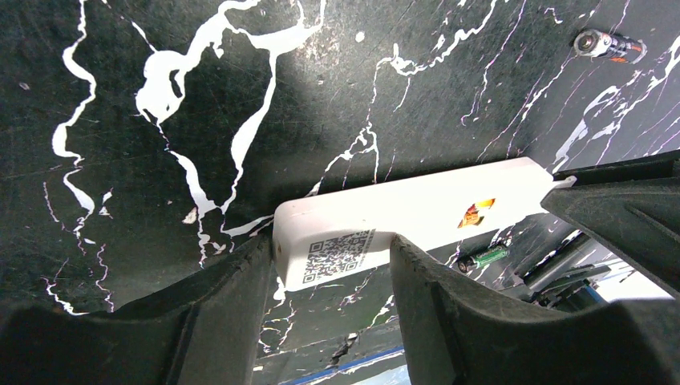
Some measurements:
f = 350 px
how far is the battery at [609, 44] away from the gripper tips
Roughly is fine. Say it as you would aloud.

Six inches

